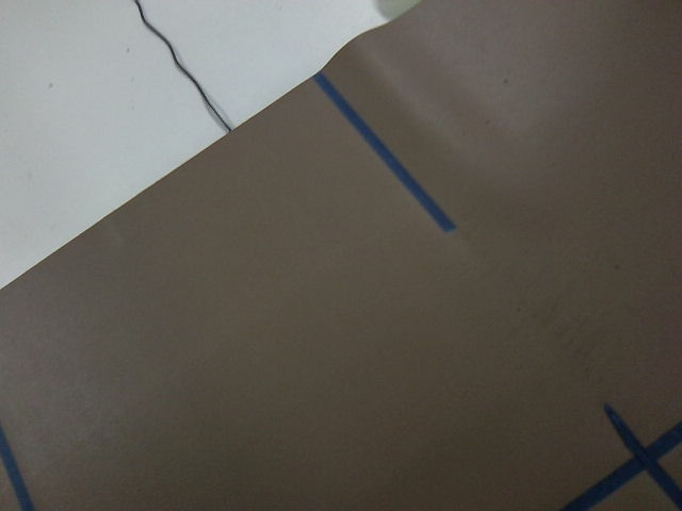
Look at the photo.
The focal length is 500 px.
Input: Could you figure out which of the point at (501, 306) and the point at (341, 72) is farther away?
Output: point at (341, 72)
Input: Tell me the distance from the camera to the point at (264, 366). Give it in millimetres.
Output: 383
Input: What's the distance to the point at (243, 371) from the camera position in millimetres?
Output: 385
Input: Please determine whether the point at (91, 160) is closer to the camera than the point at (373, 357). Yes or no?
Output: No.
Input: Tell me the distance from the viewpoint to the point at (134, 455). Give it in millimetres.
Output: 383
Input: Estimate the distance that separates the point at (91, 160) and the point at (373, 357). Give it in millimetres.
Output: 351
